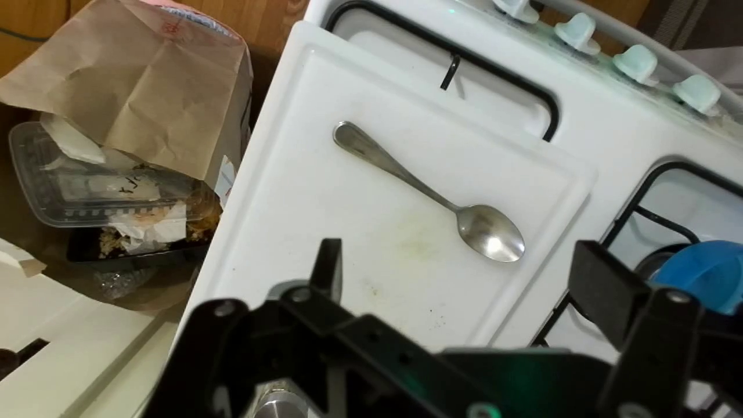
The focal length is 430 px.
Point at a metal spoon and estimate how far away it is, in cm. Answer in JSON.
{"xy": [430, 190], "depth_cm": 36.9}
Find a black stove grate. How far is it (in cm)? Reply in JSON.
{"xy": [629, 208], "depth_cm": 41.1}
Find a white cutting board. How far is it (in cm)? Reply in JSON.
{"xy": [302, 233], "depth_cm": 39.1}
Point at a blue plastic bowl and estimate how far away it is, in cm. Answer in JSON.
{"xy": [699, 276], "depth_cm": 37.7}
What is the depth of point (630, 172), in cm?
40.5
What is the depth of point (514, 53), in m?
0.37
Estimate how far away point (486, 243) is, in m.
0.39
